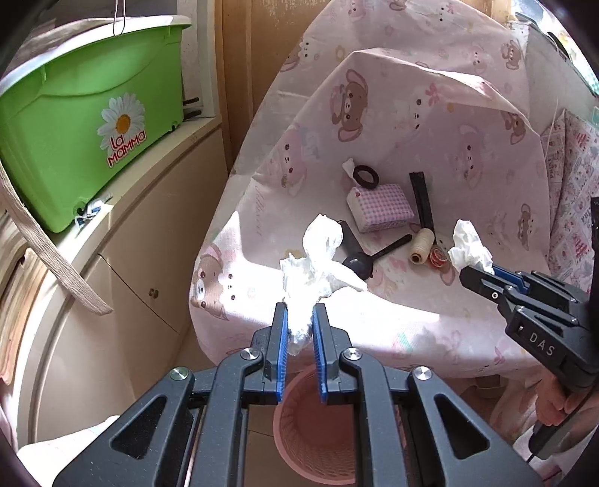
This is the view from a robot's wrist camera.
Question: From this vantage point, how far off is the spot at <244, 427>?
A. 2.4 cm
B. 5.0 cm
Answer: B

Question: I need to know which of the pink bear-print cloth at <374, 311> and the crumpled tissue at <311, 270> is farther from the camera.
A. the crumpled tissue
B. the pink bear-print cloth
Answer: B

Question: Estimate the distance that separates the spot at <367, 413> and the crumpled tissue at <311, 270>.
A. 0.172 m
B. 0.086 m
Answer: B

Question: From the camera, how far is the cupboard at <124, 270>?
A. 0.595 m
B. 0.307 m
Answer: B

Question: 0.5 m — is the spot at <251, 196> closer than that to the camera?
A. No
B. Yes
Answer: B

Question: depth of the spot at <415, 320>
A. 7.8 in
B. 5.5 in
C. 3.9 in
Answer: A

